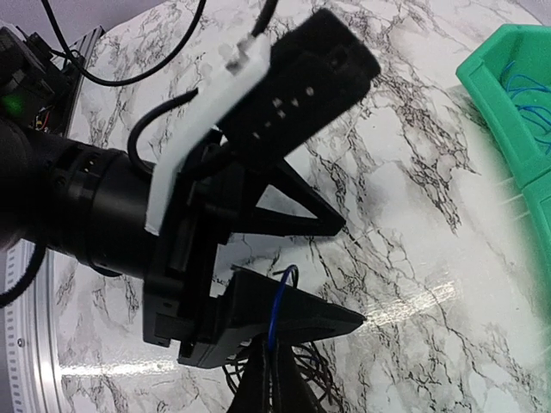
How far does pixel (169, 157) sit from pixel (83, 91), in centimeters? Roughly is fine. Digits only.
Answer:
44
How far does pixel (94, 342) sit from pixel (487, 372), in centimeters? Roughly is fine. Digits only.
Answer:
32
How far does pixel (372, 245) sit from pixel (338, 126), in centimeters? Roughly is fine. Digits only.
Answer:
11
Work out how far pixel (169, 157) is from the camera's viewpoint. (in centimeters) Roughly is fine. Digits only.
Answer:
9
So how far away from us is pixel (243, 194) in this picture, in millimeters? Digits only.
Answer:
170
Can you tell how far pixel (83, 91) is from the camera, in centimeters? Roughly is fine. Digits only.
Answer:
39
